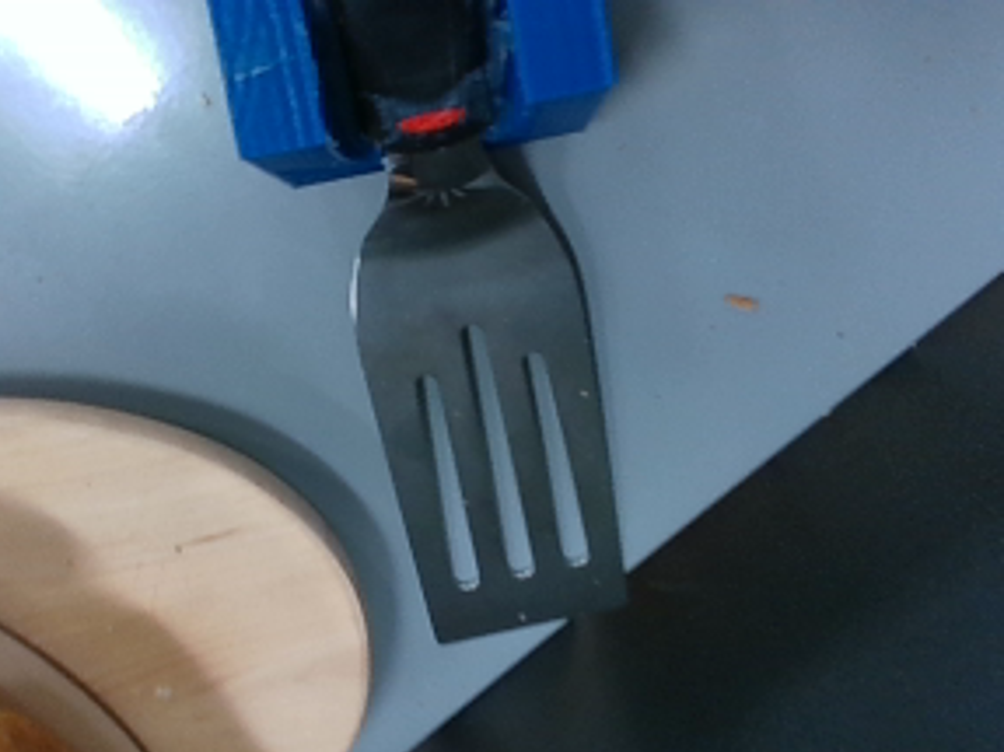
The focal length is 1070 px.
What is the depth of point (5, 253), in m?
0.191
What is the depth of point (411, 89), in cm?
14.7
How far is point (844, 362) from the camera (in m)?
0.209
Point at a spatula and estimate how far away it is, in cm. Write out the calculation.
Position in the image: (474, 327)
Edge pixels: (359, 326), (583, 289)
Apparent span = √((583 − 359)² + (326 − 289)²) = 227 px
True span ≈ 4.2 cm
Distance from the camera = focal length × true span ÷ apparent span = 1070 × 4.2 ÷ 227 = 19.8 cm
